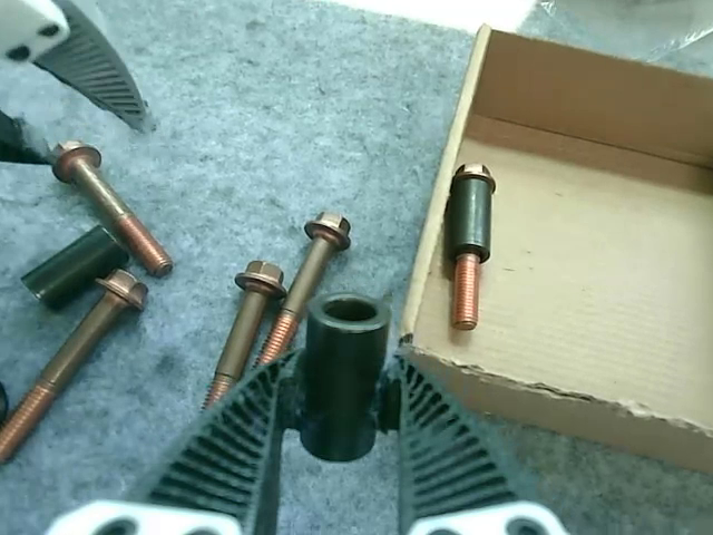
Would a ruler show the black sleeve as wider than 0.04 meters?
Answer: no
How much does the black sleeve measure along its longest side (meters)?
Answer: 0.039 meters
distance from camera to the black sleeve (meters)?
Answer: 0.110 meters
